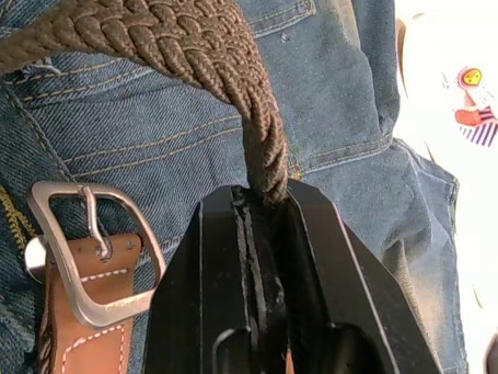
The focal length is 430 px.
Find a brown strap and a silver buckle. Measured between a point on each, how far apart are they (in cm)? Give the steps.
Brown strap: pixel (84, 361), depth ≈ 11.9 cm
Silver buckle: pixel (91, 314), depth ≈ 11.3 cm
Offset in the image plane ≈ 1.5 cm
Depth offset = 11.9 - 11.3 = 0.6 cm
Total distance = sqrt(offset in the image plane^2 + depth offset^2) = sqrt(1.5^2 + 0.6^2) = 1.6 cm
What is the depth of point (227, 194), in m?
0.085
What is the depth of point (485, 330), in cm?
51.1
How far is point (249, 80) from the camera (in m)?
0.074
